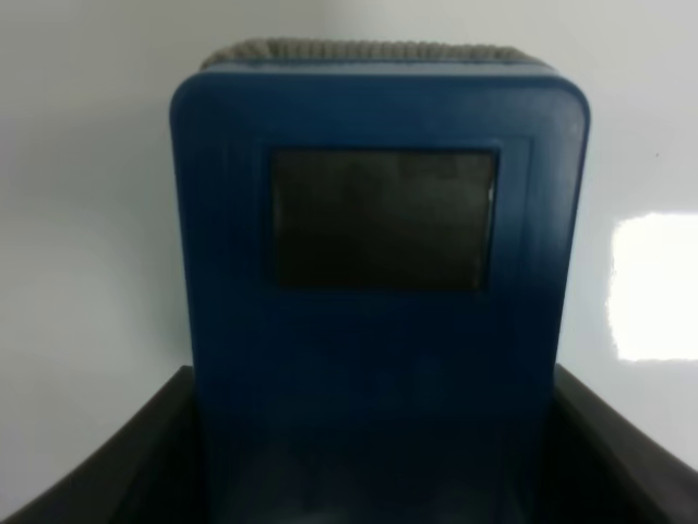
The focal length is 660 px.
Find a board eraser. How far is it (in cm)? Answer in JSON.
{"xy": [376, 284], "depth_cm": 9.3}
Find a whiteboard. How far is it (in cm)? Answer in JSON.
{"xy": [88, 164], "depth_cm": 17.8}
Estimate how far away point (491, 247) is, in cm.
9.1
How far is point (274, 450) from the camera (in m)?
0.101
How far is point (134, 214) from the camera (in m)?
0.180
